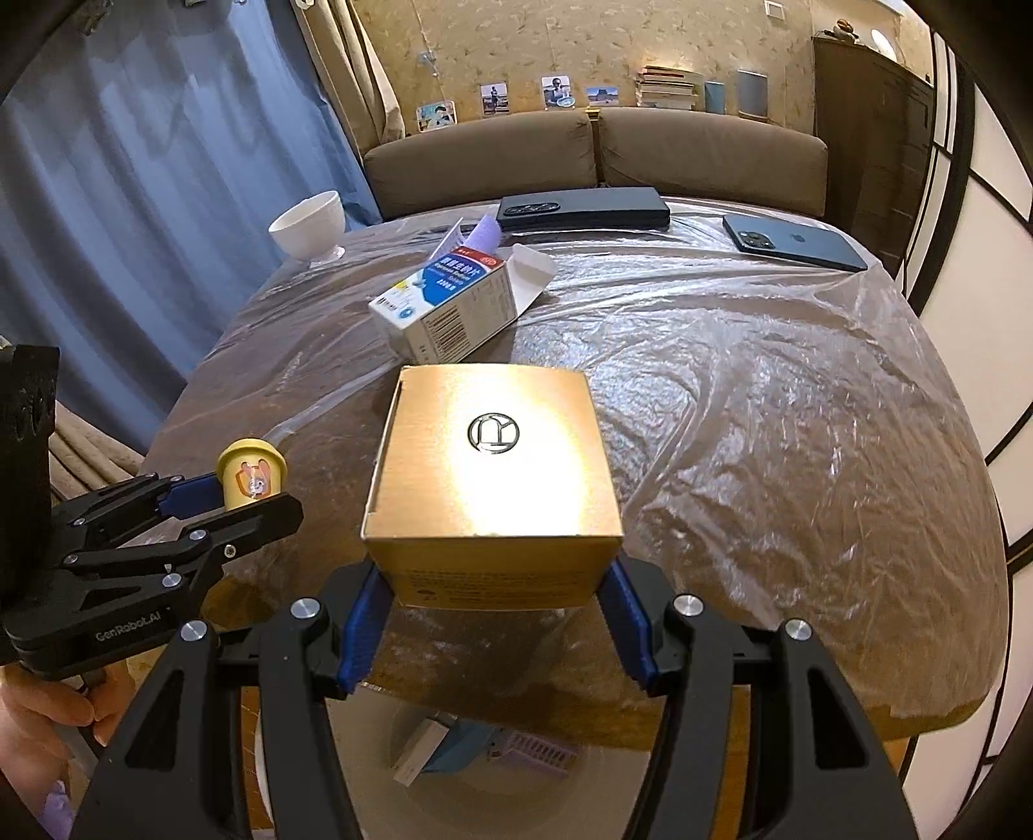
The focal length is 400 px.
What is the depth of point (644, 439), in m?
0.188
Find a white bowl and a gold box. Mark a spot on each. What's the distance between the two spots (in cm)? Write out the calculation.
White bowl: pixel (310, 231), depth ≈ 34.2 cm
Gold box: pixel (492, 503), depth ≈ 8.5 cm
Gap in the image plane ≈ 29.9 cm
Depth gap = 34.2 − 8.5 = 25.7 cm
Distance = √(gap in the image plane² + depth gap²) = √(29.9² + 25.7²) = 39.4 cm
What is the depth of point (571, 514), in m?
0.084
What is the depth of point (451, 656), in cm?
14.7
